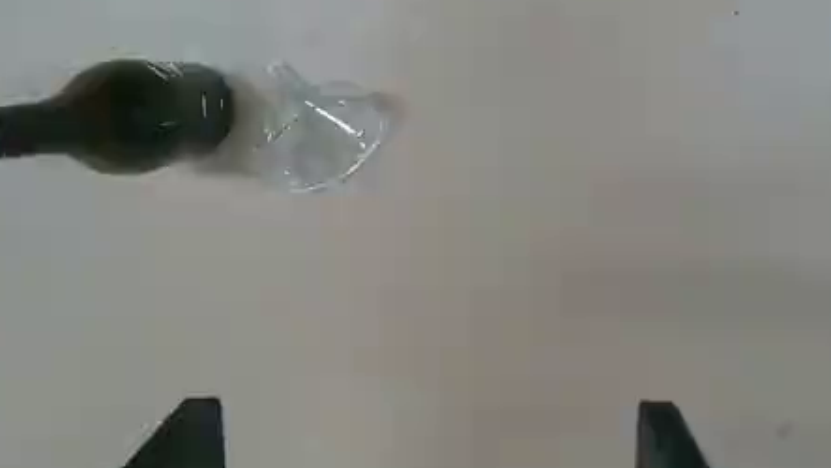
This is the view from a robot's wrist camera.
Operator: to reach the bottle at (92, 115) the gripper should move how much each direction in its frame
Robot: Roughly 9.5 in left, 2.0 in up and 12.2 in forward.
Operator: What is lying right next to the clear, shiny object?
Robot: A dark bottle
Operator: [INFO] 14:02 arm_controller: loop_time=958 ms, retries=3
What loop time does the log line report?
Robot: 958 ms
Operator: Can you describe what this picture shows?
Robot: A dark green bottle on its side and a clear, shiny object rest on a pale surface, with two dark gripper tips at the bottom edge.
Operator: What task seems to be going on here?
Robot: A gripper seems to be over a pale surface, perhaps about to pick up one of the items there.
